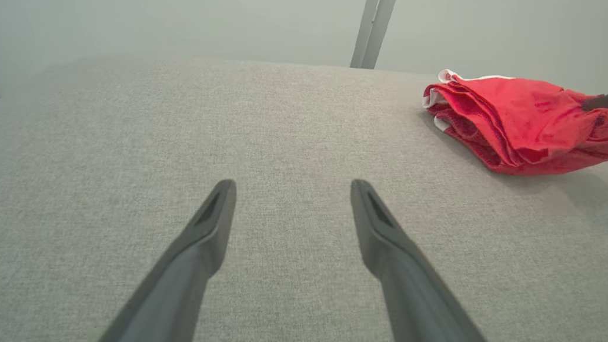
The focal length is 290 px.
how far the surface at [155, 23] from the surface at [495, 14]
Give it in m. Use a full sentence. The segment joining the surface at [155, 23] and the surface at [495, 14] has a length of 0.883 m.
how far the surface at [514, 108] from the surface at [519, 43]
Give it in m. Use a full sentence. The segment joining the surface at [514, 108] and the surface at [519, 43] has a length of 0.741 m.
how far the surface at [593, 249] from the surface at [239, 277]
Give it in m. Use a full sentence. The segment joining the surface at [593, 249] and the surface at [239, 277] has a length of 0.310 m.
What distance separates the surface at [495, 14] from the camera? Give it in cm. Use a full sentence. The camera sees the surface at [495, 14] at a depth of 78.4 cm.
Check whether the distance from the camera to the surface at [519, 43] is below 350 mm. No.
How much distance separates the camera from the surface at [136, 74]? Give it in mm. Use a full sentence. Looking through the camera, the surface at [136, 74] is about 368 mm away.
